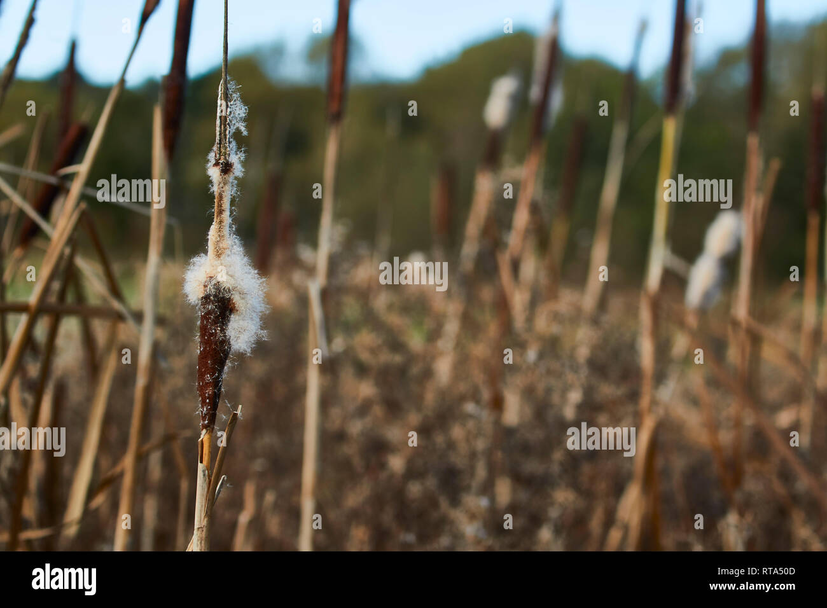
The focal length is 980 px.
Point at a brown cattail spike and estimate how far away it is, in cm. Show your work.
Pixel: (212, 350)
Edges: (207, 428), (217, 282)
Size in the image = √((217 − 207)² + (428 − 282)²) = 146 px
Real size ≈ 9.1 cm
Distance from the camera = focal length × real size ÷ size in the image = 980 × 9.1 ÷ 146 = 61.1 cm
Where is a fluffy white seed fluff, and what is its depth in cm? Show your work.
Pixel: (233, 253)
Edges: (228, 79), (233, 350)
Size in the image = √((233 − 228)² + (350 − 79)²) = 271 px
Real size ≈ 17.3 cm
Distance from the camera = focal length × real size ÷ size in the image = 980 × 17.3 ÷ 271 = 62.6 cm
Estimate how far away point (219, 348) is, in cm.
60.9
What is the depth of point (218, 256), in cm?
60.8
